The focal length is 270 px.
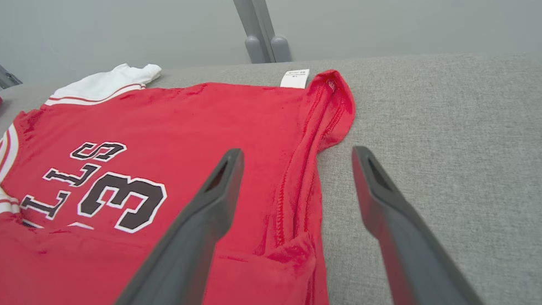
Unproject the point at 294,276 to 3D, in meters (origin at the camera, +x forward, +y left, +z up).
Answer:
(0.151, -0.013, -0.067)

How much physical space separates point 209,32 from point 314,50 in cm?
26.8

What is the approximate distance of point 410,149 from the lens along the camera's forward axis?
20.4cm

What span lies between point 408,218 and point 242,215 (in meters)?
0.144

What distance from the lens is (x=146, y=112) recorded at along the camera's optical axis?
318 millimetres

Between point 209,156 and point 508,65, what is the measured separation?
299 mm

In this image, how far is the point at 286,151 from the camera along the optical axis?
0.231 m

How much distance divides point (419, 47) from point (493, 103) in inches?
15.63

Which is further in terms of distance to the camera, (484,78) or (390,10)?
(390,10)

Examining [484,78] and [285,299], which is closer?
[285,299]

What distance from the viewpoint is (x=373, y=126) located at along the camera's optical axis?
0.747 ft

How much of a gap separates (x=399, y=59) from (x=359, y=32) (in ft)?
0.999

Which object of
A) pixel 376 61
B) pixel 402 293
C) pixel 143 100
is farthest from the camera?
pixel 143 100

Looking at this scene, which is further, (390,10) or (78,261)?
(390,10)

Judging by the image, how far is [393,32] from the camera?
534mm

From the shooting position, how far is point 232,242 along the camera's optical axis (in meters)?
0.192

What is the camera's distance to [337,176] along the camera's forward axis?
0.676ft

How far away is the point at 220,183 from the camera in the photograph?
0.090 m

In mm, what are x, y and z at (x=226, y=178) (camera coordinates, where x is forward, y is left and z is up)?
(92, 14, -9)

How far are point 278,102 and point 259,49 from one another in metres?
0.439

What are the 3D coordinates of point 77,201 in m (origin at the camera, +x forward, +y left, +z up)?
(0.257, 0.175, -0.044)

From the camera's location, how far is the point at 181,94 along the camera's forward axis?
32.3cm

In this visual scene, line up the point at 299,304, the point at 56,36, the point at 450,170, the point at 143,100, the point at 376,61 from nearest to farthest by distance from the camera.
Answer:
the point at 299,304 < the point at 450,170 < the point at 376,61 < the point at 143,100 < the point at 56,36
